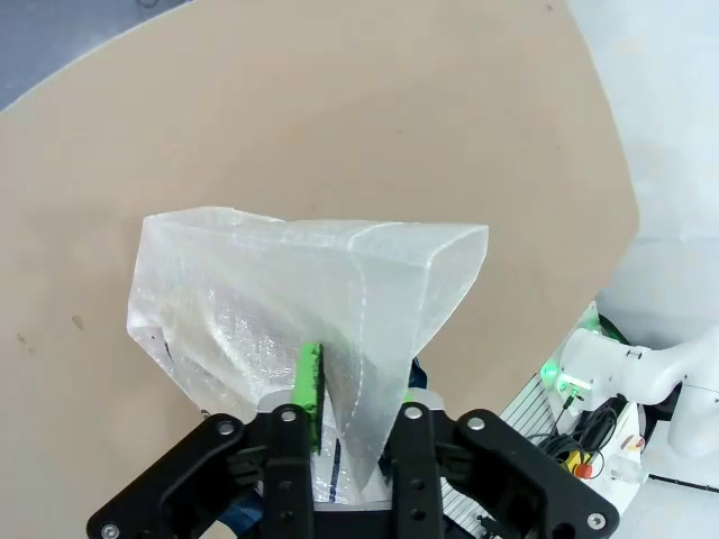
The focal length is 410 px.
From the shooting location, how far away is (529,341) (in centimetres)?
52.7

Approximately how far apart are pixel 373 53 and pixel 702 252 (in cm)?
117.7

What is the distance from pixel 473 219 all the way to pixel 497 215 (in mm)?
40

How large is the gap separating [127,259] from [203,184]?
3.48 inches

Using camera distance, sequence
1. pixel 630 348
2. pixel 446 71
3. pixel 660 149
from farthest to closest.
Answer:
pixel 660 149, pixel 630 348, pixel 446 71

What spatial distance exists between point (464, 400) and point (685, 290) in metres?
1.129

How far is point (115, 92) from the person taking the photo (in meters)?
0.267

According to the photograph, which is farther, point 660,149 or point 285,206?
point 660,149

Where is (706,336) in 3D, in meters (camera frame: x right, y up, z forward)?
(0.629, -0.112, 0.537)

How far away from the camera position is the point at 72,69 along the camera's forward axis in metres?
0.245

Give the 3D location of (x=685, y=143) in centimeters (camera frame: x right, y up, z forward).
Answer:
(83.6, 33.5, 75.8)

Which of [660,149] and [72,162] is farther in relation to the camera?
[660,149]

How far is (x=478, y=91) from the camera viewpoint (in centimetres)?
43.5

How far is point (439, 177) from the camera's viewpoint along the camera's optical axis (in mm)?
421

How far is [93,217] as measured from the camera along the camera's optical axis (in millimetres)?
276

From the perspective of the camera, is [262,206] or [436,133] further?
[436,133]

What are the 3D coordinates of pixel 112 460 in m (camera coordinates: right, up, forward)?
(-0.223, -0.169, 0.296)

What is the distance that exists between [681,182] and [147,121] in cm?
119.3

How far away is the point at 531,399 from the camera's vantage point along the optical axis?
0.756 meters

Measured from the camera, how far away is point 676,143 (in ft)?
2.546

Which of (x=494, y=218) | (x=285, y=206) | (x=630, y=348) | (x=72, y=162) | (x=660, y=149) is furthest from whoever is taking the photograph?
(x=660, y=149)

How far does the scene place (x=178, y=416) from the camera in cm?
32.3

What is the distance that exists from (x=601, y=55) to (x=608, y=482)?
1.140 metres
